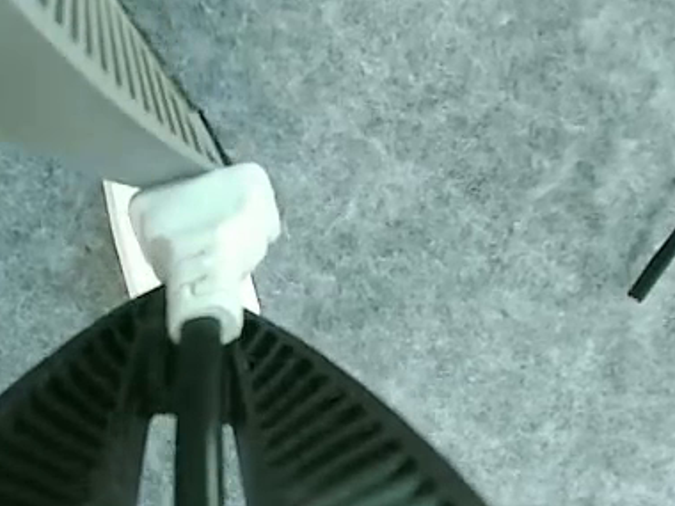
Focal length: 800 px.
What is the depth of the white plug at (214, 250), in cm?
12.7
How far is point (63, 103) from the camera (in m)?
0.106
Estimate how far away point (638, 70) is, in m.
0.218
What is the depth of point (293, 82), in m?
0.212
